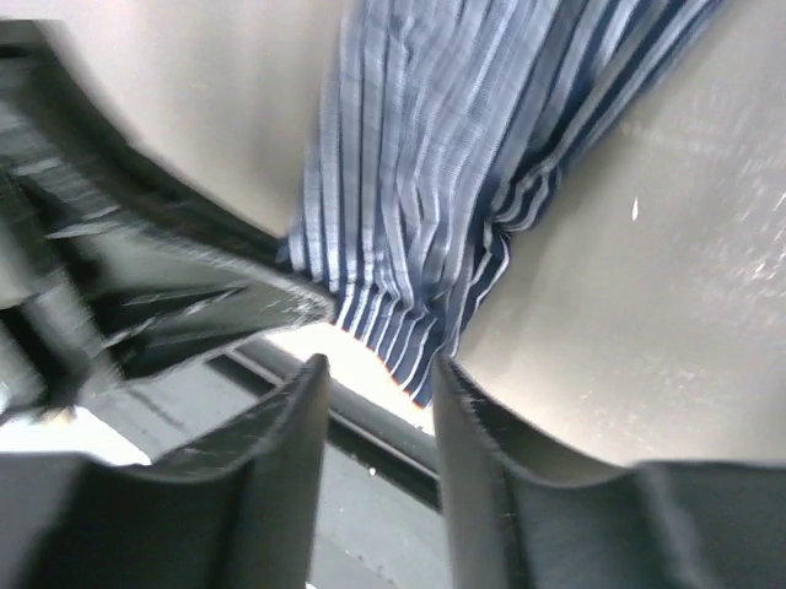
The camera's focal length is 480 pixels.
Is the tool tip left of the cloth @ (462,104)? yes
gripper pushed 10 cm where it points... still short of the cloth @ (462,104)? no
